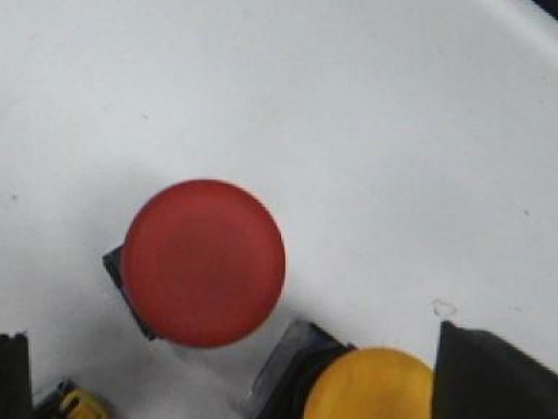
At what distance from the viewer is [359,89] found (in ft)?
0.843

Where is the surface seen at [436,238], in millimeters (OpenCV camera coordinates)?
(56, 11, 257)

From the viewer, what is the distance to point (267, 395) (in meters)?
0.215

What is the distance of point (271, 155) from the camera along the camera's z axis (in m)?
0.246

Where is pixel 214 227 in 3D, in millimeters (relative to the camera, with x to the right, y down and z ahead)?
(-15, 4, 161)

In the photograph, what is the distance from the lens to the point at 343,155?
25.2cm

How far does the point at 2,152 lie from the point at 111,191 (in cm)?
3.7

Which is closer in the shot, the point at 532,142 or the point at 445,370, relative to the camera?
the point at 445,370

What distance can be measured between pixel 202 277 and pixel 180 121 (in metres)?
0.093

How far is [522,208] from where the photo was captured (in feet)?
0.876

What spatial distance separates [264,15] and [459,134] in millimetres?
83

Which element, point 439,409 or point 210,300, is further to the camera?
point 210,300

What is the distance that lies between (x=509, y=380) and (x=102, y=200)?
0.532ft

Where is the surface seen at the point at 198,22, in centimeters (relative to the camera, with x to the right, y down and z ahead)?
(-2.8, -6.5, 24.5)

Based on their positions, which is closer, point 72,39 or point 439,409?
point 439,409

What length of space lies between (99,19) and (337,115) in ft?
0.292

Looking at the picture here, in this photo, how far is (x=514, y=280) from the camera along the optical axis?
0.263 metres

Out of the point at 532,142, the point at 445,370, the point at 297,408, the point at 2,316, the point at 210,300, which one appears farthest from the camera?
the point at 532,142

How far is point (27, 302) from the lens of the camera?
0.219 metres

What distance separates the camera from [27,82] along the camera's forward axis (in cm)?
22.7

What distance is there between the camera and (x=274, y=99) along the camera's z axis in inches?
9.78

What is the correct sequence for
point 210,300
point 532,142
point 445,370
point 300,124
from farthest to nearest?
1. point 532,142
2. point 300,124
3. point 210,300
4. point 445,370
